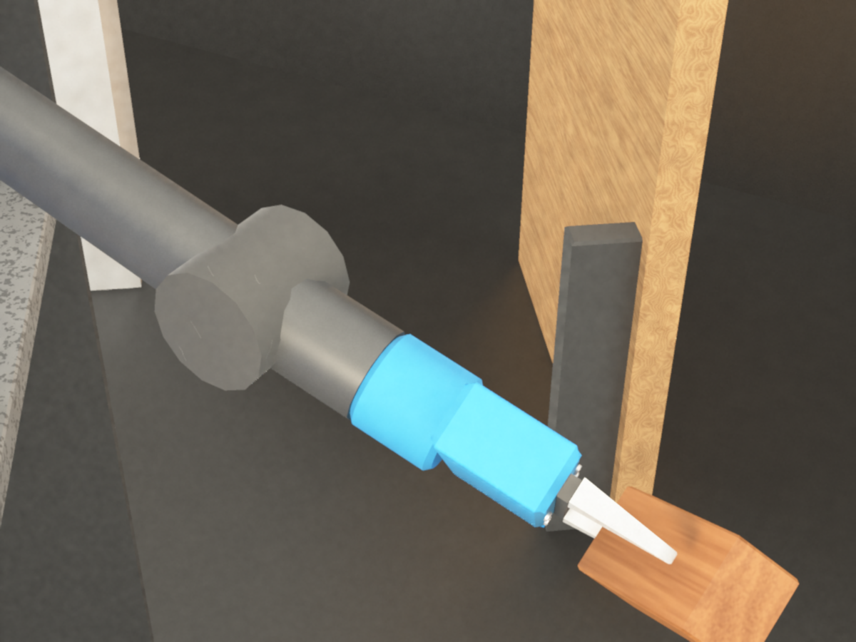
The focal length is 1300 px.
The camera sees the block at (698, 579) at a depth of 0.53m.
Compared with the point at (411, 357), the point at (170, 75) is farther from the lens by 2.76m.
From the block at (698, 579) to the point at (483, 365) it is 1.87m.
Seen from the camera, the point at (555, 138) lies at a depth of 2.24m.
Along the optical axis, the point at (483, 365) is offset behind the point at (396, 375) by 1.83m.
